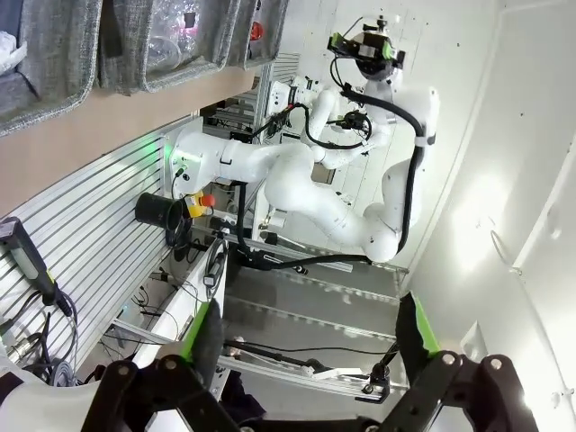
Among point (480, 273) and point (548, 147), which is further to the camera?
point (480, 273)

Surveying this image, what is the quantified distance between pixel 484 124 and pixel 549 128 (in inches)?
46.41

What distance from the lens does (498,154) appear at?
2.522m

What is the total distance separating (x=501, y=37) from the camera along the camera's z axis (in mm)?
2602

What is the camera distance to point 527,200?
6.353ft

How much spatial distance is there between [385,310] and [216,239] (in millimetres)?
2996

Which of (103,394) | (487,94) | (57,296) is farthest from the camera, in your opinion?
(487,94)

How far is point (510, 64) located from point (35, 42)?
351.2cm

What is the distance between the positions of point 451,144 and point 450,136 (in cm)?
9.4

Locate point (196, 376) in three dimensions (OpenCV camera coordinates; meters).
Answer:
(-0.031, 0.050, 0.094)

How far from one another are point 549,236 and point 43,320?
242.6 centimetres

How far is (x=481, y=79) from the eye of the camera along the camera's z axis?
2.963 metres

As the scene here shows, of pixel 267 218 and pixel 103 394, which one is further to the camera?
pixel 267 218

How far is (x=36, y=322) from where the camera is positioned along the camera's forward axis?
44.4cm

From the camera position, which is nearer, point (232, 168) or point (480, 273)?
point (232, 168)

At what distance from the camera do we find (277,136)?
2.388 meters

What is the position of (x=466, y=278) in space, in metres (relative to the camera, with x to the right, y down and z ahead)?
(1.566, 0.514, 2.614)

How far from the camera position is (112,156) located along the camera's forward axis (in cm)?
62.0

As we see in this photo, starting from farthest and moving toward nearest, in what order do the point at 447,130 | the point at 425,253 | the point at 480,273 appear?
1. the point at 425,253
2. the point at 447,130
3. the point at 480,273

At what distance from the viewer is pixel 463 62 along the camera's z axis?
2.949 m

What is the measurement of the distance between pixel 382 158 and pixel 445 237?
3.750ft

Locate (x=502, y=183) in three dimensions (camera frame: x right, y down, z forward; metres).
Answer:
(1.788, -0.323, 2.362)

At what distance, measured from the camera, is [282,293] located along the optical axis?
3.481m
